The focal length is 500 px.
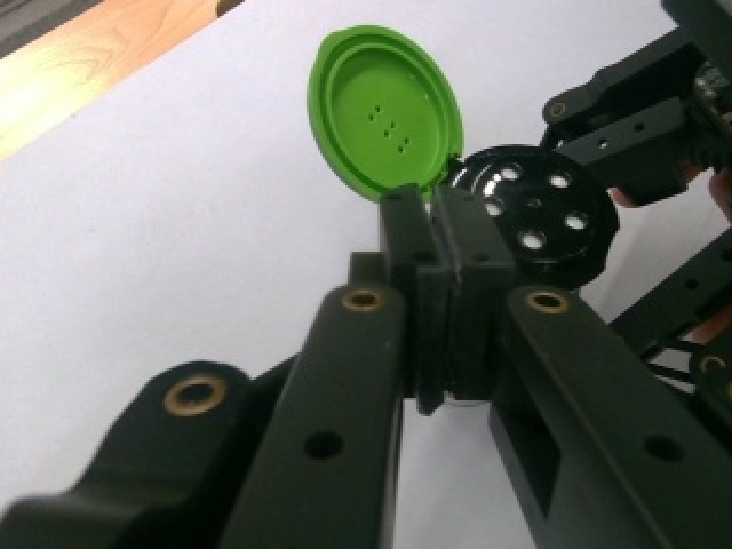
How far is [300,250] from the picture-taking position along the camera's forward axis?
22.8cm

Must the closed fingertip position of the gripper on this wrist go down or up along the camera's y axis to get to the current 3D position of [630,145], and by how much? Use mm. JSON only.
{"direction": "up", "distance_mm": 31}

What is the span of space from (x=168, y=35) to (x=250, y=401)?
13.01 inches

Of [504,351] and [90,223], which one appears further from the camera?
[90,223]

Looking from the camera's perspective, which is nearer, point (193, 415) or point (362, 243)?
point (193, 415)

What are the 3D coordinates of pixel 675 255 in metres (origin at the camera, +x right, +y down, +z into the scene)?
(0.147, -0.009, 0.226)

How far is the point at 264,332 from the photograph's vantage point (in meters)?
0.209

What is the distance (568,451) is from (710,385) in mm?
22

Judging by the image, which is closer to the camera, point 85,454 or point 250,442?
point 250,442

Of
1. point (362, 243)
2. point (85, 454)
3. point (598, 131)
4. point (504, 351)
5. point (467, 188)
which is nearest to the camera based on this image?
point (504, 351)

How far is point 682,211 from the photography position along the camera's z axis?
0.237m

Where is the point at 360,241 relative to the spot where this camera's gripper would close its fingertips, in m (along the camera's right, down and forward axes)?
(-0.013, -0.011, 0.123)

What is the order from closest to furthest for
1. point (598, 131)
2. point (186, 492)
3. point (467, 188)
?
point (186, 492) < point (467, 188) < point (598, 131)

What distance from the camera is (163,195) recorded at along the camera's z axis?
0.243 metres

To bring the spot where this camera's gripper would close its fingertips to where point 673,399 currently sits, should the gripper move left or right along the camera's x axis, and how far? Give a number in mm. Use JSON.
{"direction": "right", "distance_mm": 27}

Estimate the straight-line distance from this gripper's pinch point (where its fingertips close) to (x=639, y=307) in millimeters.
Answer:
62

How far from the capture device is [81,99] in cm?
29.9

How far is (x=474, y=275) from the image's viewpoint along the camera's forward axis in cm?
8.1

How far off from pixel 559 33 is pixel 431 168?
0.783 feet

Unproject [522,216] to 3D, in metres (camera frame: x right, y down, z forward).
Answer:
(0.036, -0.013, 0.111)

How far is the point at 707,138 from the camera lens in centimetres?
12.3

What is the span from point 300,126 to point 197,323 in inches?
4.62

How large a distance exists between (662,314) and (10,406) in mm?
226

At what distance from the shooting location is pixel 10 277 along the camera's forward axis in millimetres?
223

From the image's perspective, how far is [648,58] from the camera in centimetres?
13.3

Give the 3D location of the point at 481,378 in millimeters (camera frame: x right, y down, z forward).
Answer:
(21, 19, 89)

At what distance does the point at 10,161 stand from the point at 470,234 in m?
0.258
